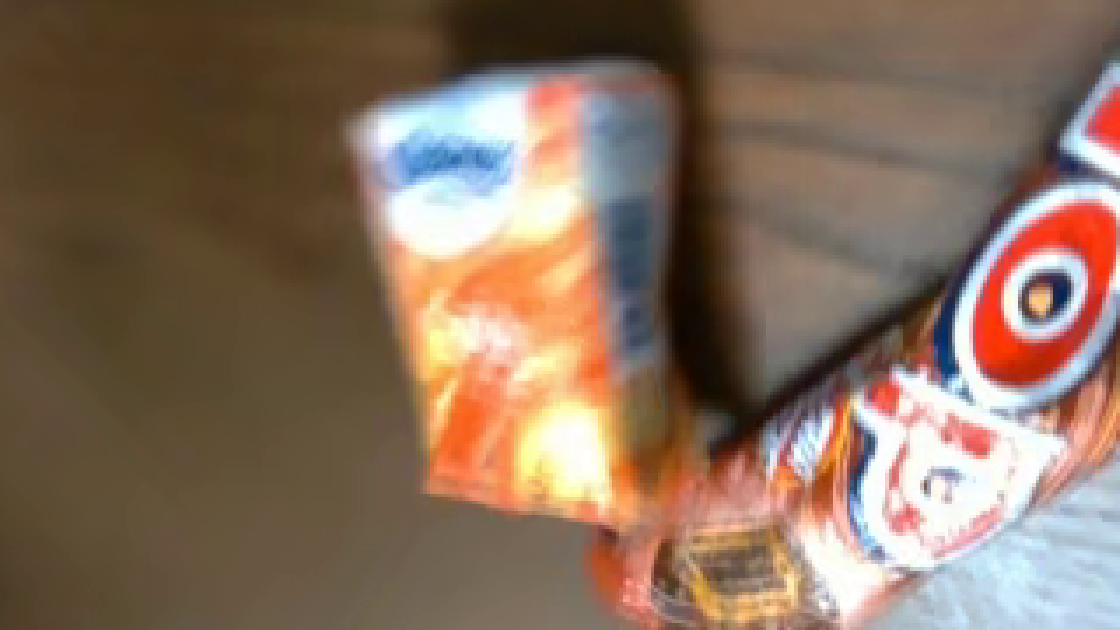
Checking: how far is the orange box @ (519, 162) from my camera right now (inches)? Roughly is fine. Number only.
7
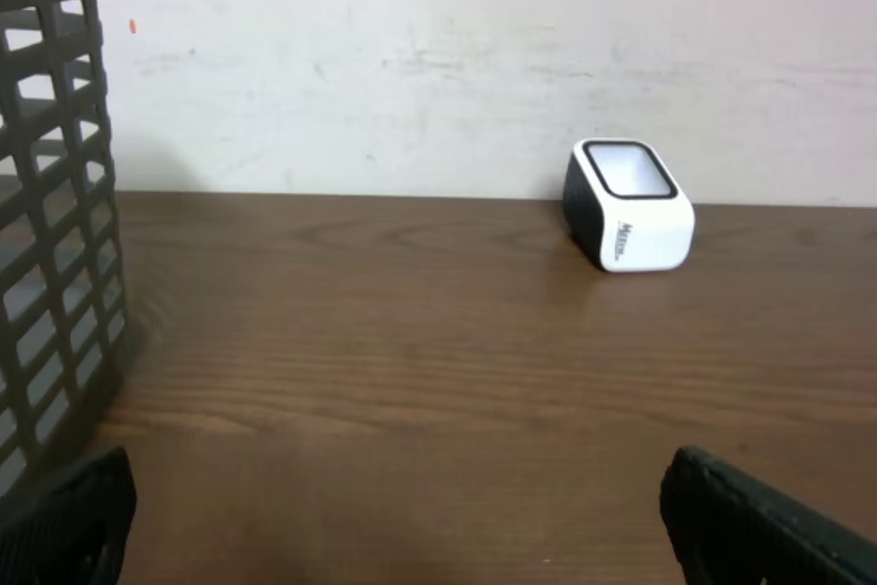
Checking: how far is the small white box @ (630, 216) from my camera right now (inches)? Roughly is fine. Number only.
18
